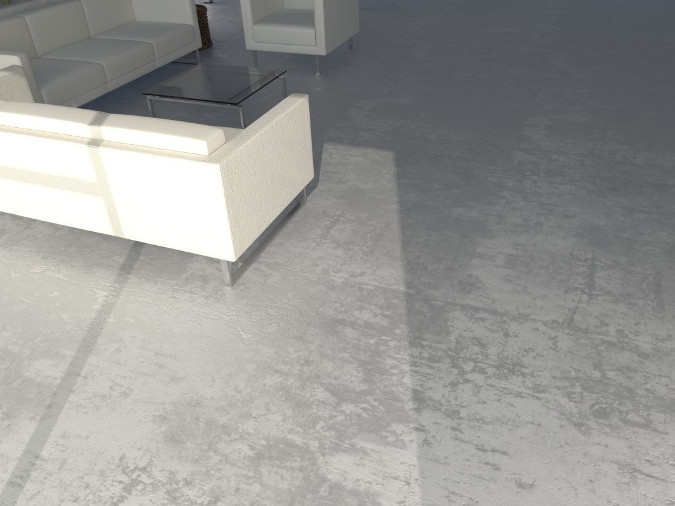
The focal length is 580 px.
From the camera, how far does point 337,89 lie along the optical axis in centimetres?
455

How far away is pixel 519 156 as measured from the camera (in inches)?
136

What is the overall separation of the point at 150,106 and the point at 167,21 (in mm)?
1316

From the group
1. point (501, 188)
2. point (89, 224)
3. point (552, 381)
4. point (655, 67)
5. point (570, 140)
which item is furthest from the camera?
point (655, 67)

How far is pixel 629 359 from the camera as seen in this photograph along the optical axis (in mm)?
2064

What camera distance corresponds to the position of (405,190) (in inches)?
124

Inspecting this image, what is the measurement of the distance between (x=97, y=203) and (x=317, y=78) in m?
2.74

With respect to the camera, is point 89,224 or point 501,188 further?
point 501,188

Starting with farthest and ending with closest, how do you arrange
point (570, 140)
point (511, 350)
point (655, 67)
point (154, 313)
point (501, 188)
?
point (655, 67), point (570, 140), point (501, 188), point (154, 313), point (511, 350)

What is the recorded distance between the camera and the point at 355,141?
147 inches

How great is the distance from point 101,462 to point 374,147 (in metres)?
2.44

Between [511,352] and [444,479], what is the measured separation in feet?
1.96

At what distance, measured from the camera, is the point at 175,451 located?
1821mm

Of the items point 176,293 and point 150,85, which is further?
point 150,85

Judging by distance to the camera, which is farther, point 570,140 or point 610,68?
point 610,68

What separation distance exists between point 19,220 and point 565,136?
126 inches

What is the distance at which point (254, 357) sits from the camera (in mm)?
2150

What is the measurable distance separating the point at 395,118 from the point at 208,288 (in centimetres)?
207

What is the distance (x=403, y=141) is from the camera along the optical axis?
12.1 ft

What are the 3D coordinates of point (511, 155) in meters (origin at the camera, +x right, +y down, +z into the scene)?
(1.03, -0.57, 3.45)

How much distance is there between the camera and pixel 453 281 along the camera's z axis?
248 centimetres

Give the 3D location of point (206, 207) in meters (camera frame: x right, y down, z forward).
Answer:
(-0.51, -0.18, 2.28)

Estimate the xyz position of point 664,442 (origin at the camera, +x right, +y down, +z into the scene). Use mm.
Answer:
(993, 575, 1774)
